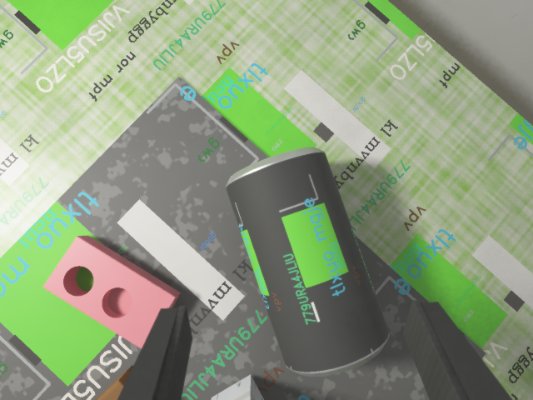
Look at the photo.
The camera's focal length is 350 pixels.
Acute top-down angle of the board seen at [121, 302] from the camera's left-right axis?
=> 32 degrees
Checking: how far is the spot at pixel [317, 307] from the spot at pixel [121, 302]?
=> 13.6cm
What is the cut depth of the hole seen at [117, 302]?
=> 0.9cm
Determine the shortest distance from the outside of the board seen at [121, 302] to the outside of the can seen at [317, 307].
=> 5.6cm
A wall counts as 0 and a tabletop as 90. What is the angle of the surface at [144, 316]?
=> 90 degrees
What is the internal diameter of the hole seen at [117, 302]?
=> 1.9cm
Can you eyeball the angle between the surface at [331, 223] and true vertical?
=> 59 degrees
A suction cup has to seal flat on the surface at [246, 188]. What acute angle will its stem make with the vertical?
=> 40 degrees
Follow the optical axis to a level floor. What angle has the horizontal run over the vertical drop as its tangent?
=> 5 degrees
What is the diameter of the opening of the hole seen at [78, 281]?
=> 1.9cm
